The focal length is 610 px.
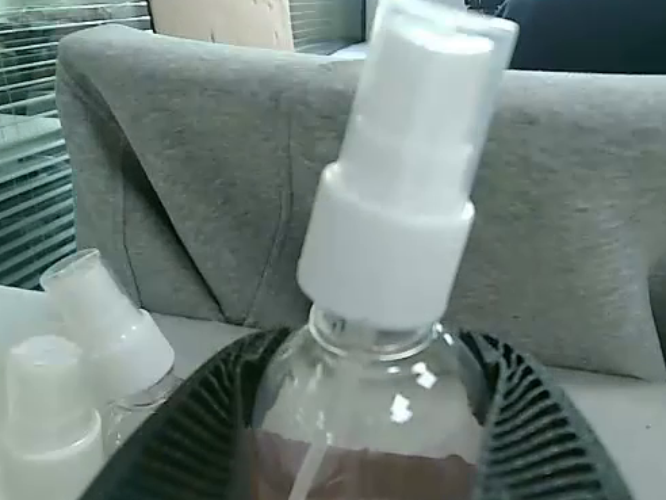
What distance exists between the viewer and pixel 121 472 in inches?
3.41

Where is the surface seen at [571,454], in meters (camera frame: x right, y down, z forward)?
(0.035, 0.030, 0.087)

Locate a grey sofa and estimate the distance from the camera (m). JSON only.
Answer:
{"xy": [630, 202], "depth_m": 0.226}

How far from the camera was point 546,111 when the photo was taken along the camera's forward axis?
0.680 feet

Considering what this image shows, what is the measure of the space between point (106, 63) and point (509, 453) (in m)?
0.265

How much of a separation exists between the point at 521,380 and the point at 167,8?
1.065m

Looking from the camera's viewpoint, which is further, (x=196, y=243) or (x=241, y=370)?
(x=196, y=243)

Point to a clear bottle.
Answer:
(372,474)

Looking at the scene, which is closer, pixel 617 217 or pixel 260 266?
pixel 617 217

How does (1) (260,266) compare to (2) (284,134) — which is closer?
(2) (284,134)

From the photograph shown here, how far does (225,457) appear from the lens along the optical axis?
9.3 cm

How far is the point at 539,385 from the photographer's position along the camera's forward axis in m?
0.101

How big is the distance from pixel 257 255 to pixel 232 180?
5.2cm

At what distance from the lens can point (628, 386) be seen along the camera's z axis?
1.099 feet

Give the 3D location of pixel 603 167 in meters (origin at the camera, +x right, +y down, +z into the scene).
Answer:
(0.097, -0.030, 0.215)

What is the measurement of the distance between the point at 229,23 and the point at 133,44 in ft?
3.208

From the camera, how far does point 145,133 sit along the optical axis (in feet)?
1.005

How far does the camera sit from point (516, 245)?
25.6 cm

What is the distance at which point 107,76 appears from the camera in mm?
293
